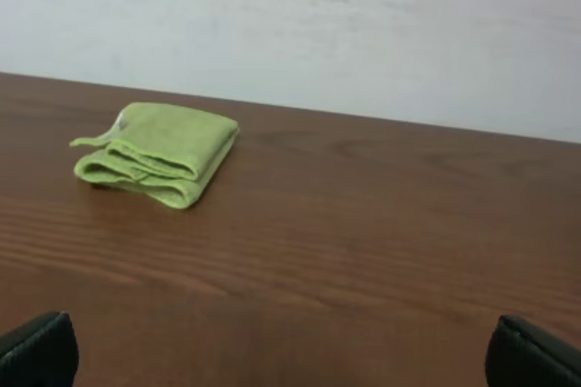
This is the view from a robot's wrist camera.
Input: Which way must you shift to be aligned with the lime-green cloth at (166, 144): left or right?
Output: Left.
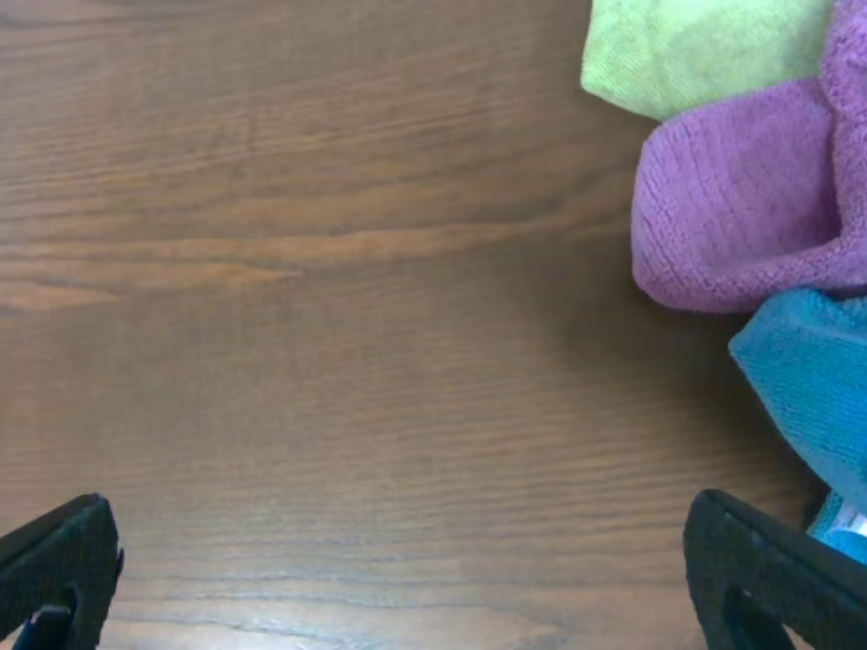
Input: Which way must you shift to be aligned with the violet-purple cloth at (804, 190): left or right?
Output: Right.
